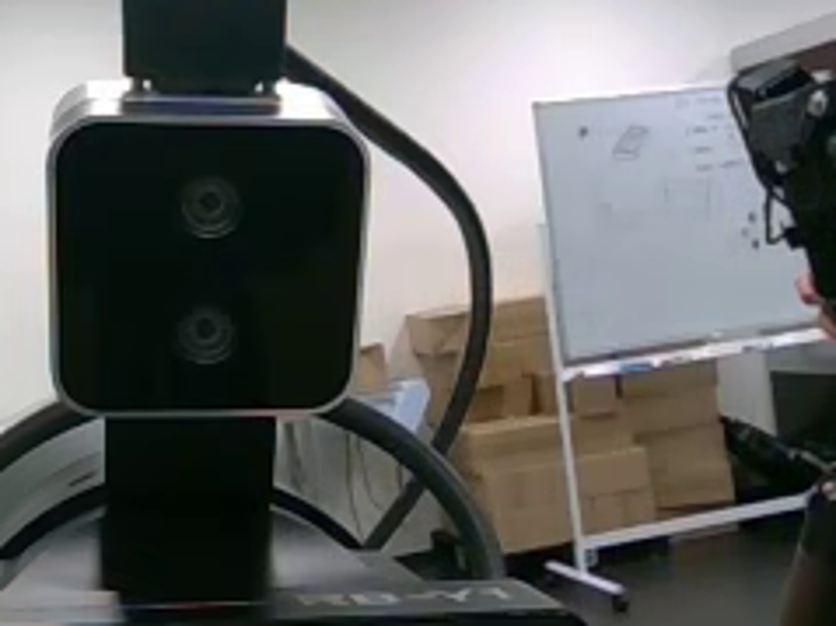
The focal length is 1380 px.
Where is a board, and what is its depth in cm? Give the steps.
Position in the image: (645, 218)
Endpoints: (655, 93), (684, 343)
Size in pixels = √((684 − 655)² + (343 − 93)²) = 252 px
Actual size ≈ 88.2 cm
Depth = focal length × actual size ÷ size in pixels = 1380 × 88.2 ÷ 252 = 483.0 cm
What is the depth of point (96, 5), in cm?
520.2
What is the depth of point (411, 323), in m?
5.094
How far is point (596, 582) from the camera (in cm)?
460.1
